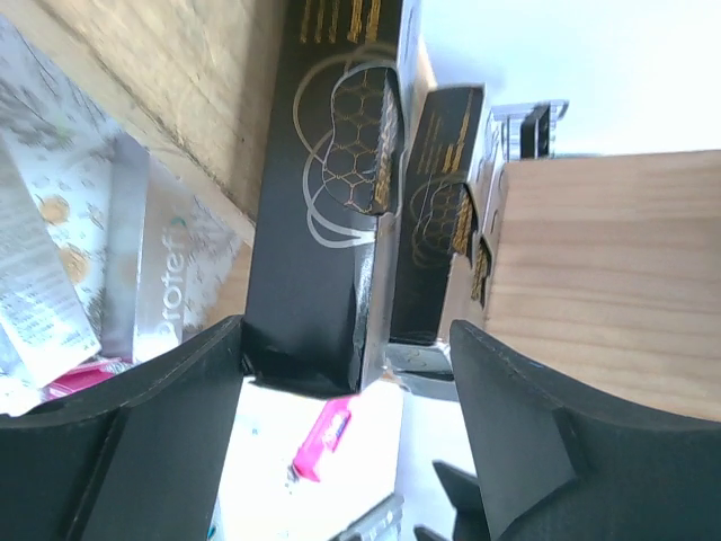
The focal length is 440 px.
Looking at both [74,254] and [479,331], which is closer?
[479,331]

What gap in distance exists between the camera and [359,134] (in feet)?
0.470

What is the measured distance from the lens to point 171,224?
33.5 centimetres

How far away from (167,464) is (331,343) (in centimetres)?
6.0

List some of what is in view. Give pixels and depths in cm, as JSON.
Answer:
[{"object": "upright black toothpaste box", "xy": [310, 225], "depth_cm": 14.3}]

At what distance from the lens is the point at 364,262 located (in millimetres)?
139

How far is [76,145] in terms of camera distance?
306 millimetres

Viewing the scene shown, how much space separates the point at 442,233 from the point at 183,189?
210 mm

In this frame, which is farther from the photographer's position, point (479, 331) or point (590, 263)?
point (590, 263)

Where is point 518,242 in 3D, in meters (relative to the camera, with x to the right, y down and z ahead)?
(0.126, -0.024, 0.332)

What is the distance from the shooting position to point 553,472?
0.240 ft

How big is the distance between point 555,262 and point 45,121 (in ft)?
1.181

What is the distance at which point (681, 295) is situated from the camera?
0.884ft

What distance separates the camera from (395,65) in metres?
0.144

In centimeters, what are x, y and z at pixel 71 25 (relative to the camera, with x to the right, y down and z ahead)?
(-6.4, -5.7, 10.0)

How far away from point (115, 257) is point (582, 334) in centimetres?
33.1

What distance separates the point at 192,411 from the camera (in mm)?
101

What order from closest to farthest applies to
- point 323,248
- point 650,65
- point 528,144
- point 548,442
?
point 548,442, point 323,248, point 528,144, point 650,65
